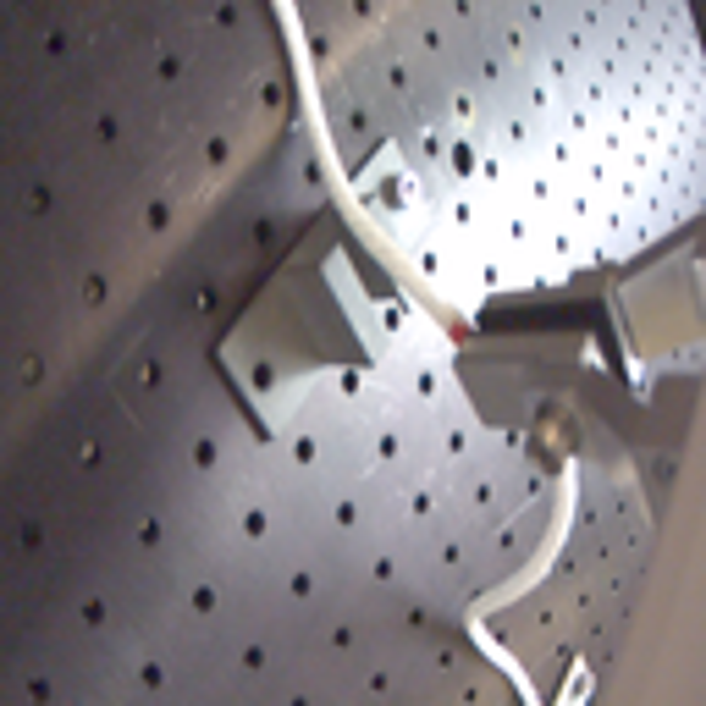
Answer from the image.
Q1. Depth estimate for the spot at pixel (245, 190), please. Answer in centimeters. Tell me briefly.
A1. Around 17.5 centimetres.

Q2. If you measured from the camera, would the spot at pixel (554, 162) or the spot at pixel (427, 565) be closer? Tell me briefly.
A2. Looks like the spot at pixel (427, 565).

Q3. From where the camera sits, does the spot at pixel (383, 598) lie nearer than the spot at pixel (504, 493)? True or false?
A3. True

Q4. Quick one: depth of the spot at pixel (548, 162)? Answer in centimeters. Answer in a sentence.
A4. Its depth is about 26.3 centimetres.

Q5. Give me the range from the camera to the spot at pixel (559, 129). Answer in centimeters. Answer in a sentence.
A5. That's 26.9 centimetres.

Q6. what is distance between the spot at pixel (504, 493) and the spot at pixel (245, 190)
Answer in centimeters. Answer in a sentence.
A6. That's roughly 14.8 centimetres.

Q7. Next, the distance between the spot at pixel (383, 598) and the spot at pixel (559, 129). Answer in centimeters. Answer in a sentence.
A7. The distance is about 18.8 centimetres.

